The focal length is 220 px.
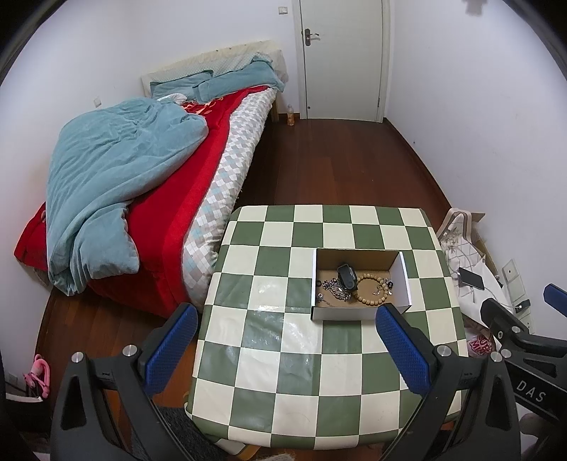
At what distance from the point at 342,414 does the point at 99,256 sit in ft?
2.10

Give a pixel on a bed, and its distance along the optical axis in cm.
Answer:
(142, 184), 57.0 cm

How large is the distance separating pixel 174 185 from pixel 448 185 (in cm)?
149.3

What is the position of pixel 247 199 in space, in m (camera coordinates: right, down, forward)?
(-0.235, -0.257, 1.329)

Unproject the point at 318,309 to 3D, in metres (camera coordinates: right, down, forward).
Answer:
(0.055, 0.114, 0.349)

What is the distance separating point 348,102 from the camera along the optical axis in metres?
1.93

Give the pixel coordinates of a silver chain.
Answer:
[336,289]

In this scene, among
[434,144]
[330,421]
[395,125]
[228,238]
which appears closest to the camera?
[330,421]

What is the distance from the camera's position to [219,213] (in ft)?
2.03

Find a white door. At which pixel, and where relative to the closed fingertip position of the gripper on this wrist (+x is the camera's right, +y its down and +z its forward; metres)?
[340, 60], offset (0.540, -1.820, 1.418)

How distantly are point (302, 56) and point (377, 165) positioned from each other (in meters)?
1.34

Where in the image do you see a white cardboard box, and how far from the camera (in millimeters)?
(404, 284), 363 millimeters

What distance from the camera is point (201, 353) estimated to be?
0.36m

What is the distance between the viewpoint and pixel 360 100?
1.88 m

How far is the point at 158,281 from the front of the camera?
0.52 meters

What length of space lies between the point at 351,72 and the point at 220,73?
132.2 cm

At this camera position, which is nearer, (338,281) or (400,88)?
(338,281)

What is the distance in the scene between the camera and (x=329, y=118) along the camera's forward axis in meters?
2.12

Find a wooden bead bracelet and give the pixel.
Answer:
[370,289]

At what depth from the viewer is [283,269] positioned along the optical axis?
18.80 inches

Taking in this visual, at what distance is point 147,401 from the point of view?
43mm

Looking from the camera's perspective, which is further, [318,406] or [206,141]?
[206,141]
